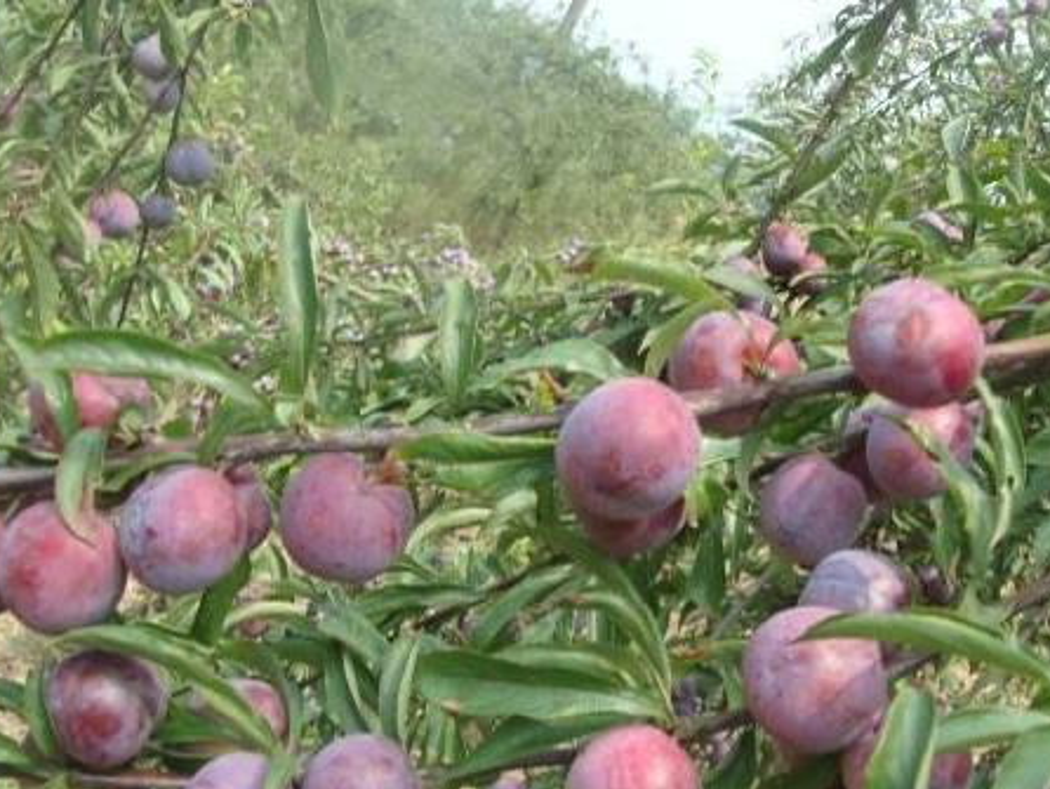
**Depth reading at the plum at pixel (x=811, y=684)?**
727 mm

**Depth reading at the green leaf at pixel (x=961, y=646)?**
687 mm

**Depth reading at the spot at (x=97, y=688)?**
807 mm

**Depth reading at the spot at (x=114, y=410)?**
830 mm

